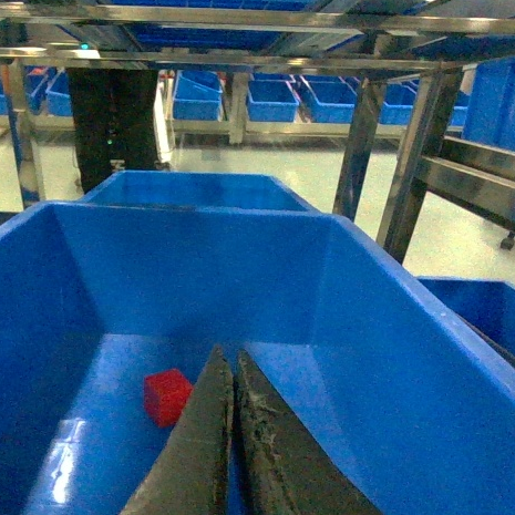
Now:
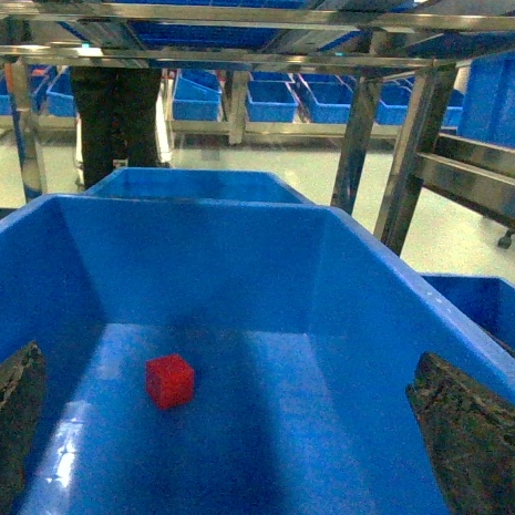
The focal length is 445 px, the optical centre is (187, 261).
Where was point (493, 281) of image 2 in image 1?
[497, 285]
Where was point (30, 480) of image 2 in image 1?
[23, 505]
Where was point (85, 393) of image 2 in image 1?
[81, 410]
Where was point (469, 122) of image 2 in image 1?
[474, 123]
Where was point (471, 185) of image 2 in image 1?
[476, 189]
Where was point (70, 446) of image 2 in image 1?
[64, 468]
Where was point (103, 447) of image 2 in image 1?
[99, 469]
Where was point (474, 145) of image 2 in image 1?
[479, 149]
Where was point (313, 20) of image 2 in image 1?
[318, 23]
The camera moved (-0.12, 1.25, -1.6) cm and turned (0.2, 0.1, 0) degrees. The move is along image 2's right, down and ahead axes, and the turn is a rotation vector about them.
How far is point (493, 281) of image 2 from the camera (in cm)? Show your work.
Same point in image 1: (497, 285)
Lens distortion: small
With the camera's turn undone = (497, 285) rotated by (-0.2, -0.1, 0) degrees = (496, 287)
Disparity in y = 287 - 281 = 6 px, too small to triangulate
Estimated depth ~ 120.1 cm
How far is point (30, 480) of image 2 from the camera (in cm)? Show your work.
Same point in image 1: (23, 505)
Lens distortion: small
With the camera's turn undone = (23, 505) rotated by (-0.2, -0.1, 0) degrees = (22, 507)
Disparity in y = 507 - 480 = 27 px
Pixels from centre = 507 - 261 = 246 px
Depth = (focal length * move down - pixels from centre * move ahead) / disparity = (445 * 1.25 - 246 * (-1.6)) / 27 = (556.25 - (-393.6)) / 27 = 949.85 / 27 = 35.2 cm
